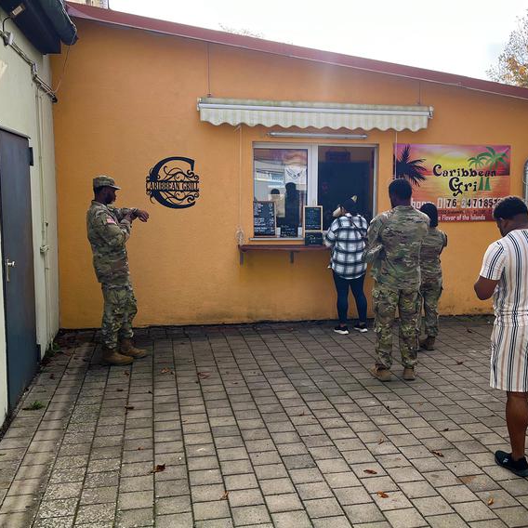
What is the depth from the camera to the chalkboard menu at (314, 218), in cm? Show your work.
Edges: (313, 206), (313, 230)
Actual span parallel to the image plane ~ 34.0 cm
Span in pixels = 230 - 206 = 24 px
Focal length ~ 640 px
Distance = focal length * actual span / span in pixels = 640 * 34.0 / 24 = 906.7 cm
